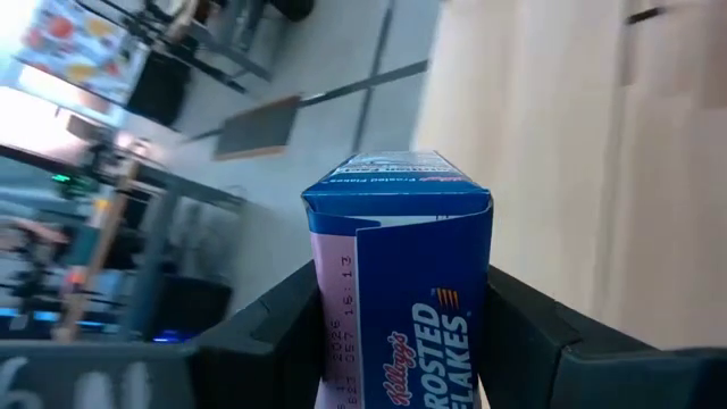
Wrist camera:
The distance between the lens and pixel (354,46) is 2.54 meters.
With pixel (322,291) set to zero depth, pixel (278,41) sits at 3.45 meters.
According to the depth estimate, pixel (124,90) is 4.20 meters from the camera.
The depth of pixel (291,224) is 2.40 meters.
